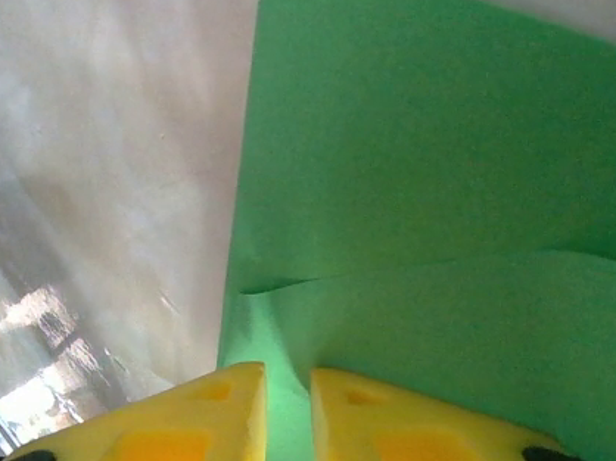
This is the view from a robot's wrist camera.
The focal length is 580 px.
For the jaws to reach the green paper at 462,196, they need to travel 2 cm to the right, 4 cm up and 1 cm back.
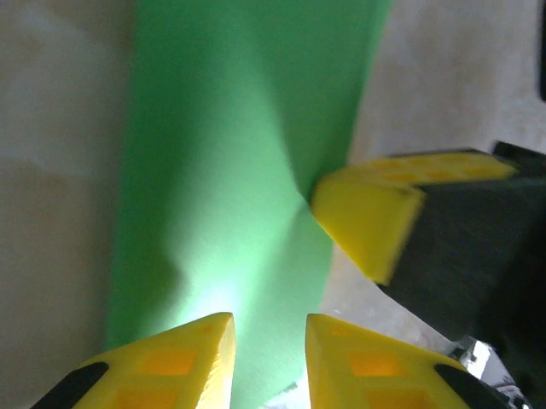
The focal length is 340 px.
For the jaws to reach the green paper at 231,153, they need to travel 1 cm to the left, 4 cm up and 3 cm forward.
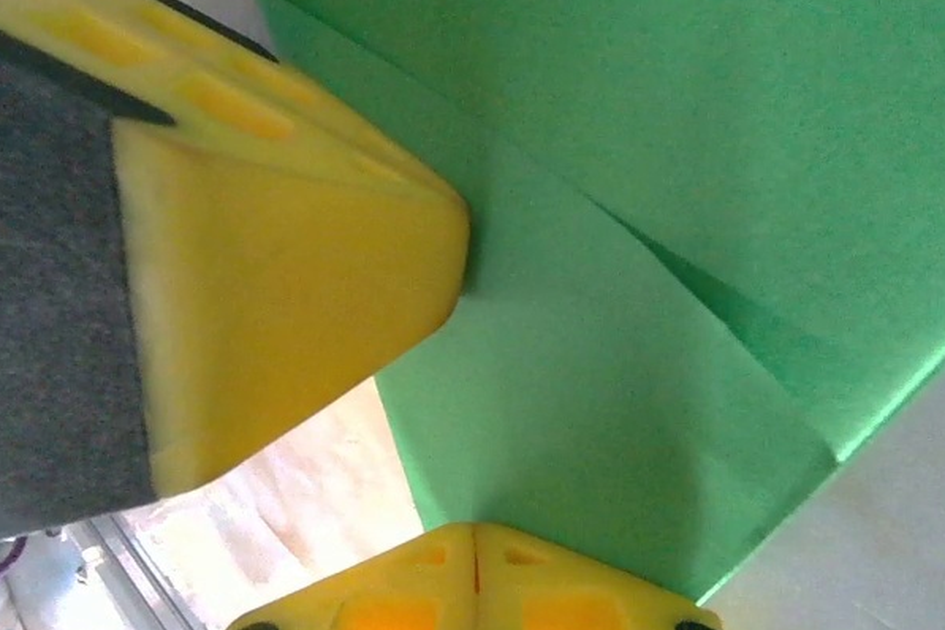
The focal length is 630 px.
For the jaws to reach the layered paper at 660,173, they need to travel 2 cm to the right, 6 cm up and 1 cm back.
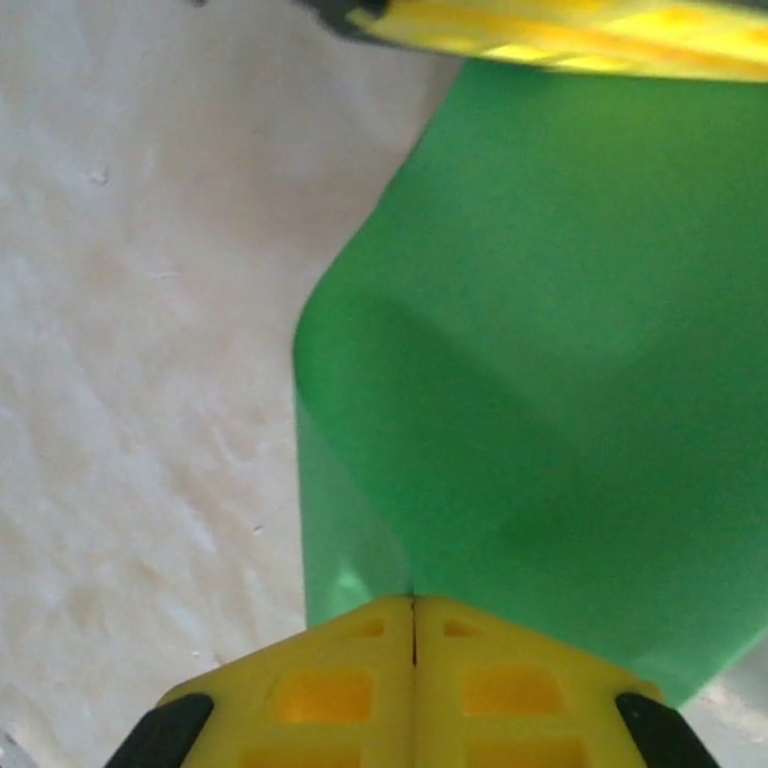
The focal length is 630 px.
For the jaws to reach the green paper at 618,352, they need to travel 3 cm to the right, 3 cm up and 3 cm forward.
